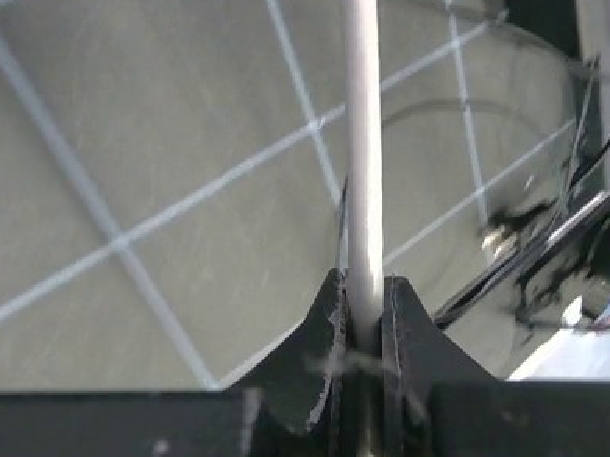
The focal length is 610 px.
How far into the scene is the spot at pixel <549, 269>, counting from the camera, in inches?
18.8 in
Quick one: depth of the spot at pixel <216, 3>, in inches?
10.5 in
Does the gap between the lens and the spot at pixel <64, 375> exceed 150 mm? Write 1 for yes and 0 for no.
1
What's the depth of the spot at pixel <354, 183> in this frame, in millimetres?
105 mm
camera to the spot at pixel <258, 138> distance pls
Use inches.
11.9 in
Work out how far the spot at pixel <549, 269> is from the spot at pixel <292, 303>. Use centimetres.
23.8 cm
